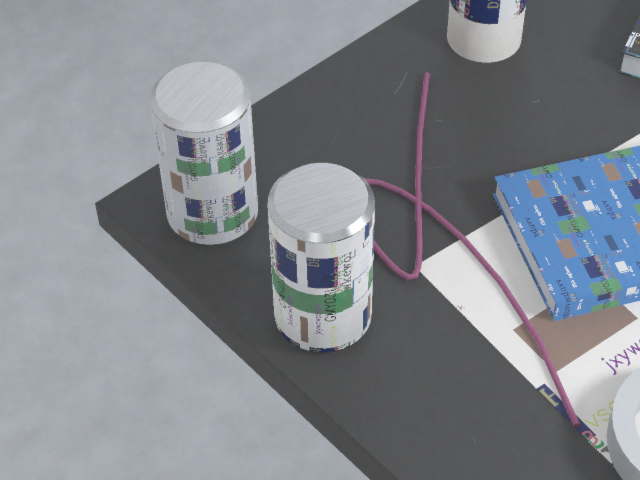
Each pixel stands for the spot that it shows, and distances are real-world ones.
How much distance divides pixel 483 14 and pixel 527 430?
0.348m

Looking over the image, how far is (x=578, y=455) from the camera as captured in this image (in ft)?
2.870

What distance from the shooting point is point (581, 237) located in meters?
0.964

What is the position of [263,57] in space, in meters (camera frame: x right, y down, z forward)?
(-0.097, -0.314, 2.393)

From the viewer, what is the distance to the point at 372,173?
1.032m

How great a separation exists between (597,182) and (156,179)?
322mm

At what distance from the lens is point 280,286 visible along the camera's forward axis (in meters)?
0.890

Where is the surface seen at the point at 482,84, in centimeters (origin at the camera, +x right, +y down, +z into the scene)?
(12.8, -12.2, 109.2)

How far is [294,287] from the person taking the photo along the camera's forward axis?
877 mm

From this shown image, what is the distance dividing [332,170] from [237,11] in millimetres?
1651

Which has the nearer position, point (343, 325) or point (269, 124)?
point (343, 325)

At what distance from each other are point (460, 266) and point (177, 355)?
3.518 feet

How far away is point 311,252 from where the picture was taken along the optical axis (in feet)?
2.768

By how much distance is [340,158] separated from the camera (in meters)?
1.042

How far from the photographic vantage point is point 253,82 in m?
2.353

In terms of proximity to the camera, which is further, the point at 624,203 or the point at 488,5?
the point at 488,5

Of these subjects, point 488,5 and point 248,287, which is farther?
point 488,5

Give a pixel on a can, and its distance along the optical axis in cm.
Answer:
[322, 256], 84.6 cm
